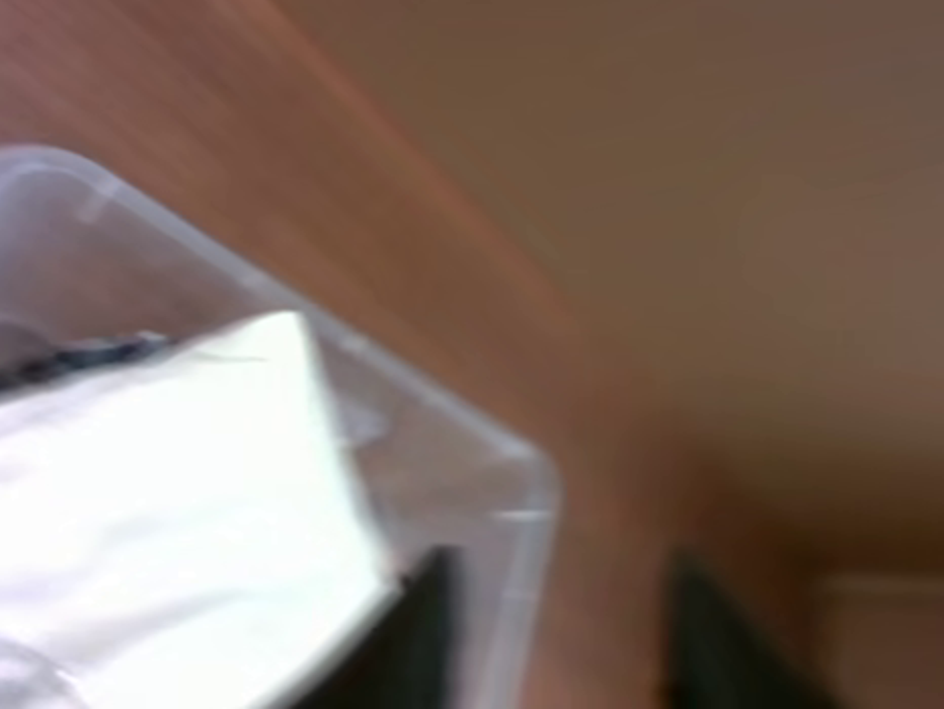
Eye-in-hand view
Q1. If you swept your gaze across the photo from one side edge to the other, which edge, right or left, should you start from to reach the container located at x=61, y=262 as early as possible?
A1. left

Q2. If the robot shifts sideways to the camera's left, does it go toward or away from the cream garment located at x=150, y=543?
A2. toward

